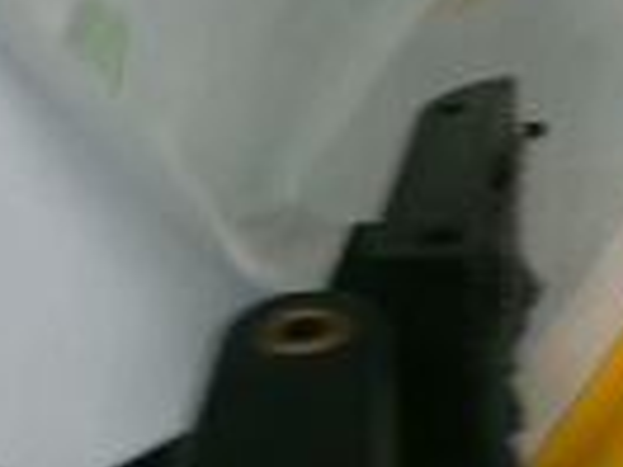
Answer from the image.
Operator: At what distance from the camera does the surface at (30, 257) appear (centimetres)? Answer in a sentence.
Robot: In camera coordinates, the surface at (30, 257) has a depth of 23.6 cm.
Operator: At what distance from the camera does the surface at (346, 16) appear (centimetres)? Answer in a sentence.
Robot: In camera coordinates, the surface at (346, 16) has a depth of 22.9 cm.
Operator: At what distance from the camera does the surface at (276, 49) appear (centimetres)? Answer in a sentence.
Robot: In camera coordinates, the surface at (276, 49) has a depth of 23.7 cm.
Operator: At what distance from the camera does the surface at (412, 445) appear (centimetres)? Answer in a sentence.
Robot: In camera coordinates, the surface at (412, 445) has a depth of 8.5 cm.
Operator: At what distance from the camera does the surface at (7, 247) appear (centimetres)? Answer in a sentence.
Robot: In camera coordinates, the surface at (7, 247) has a depth of 23.7 cm.
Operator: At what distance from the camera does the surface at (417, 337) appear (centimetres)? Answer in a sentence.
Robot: In camera coordinates, the surface at (417, 337) has a depth of 8.2 cm.
